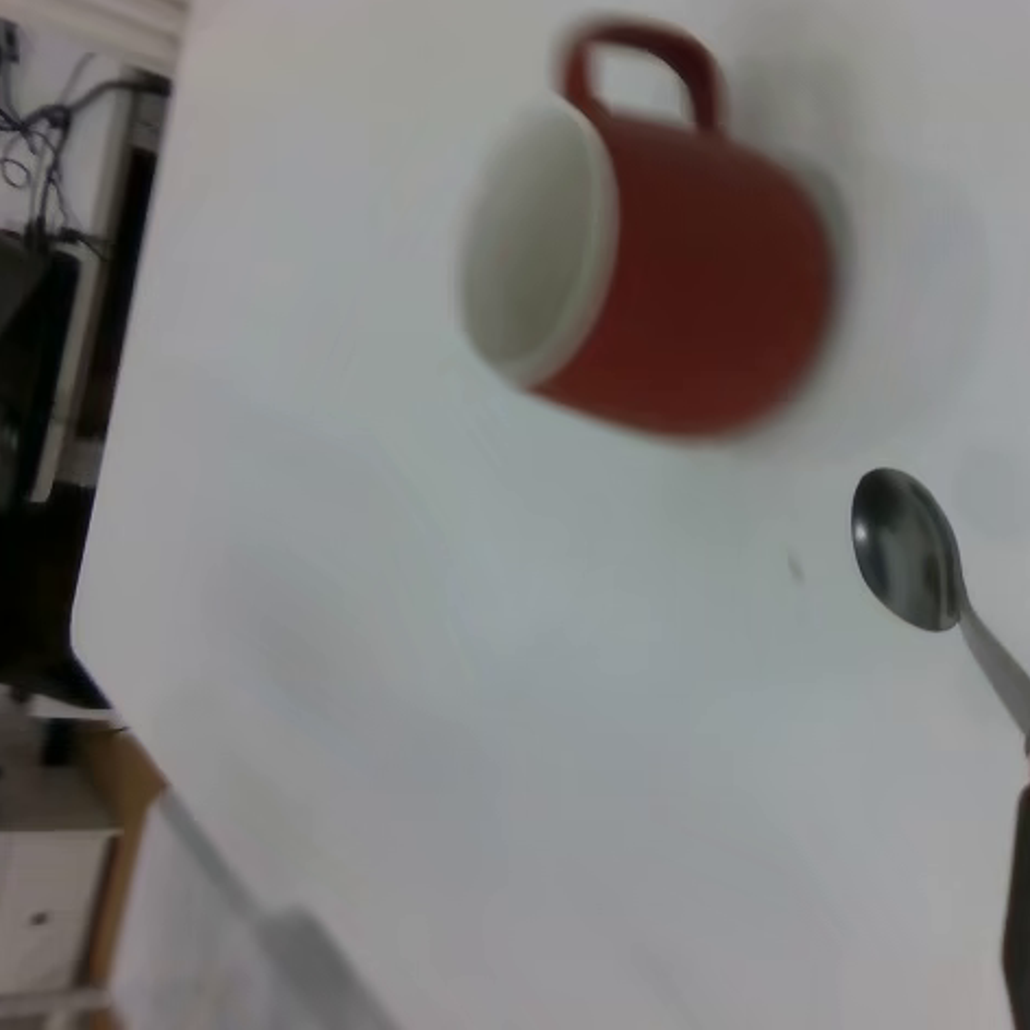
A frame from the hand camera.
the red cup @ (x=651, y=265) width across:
4.2 in
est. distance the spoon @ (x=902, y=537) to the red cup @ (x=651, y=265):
6.5 in
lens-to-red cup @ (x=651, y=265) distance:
14.0 in
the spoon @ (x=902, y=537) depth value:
8.4 in
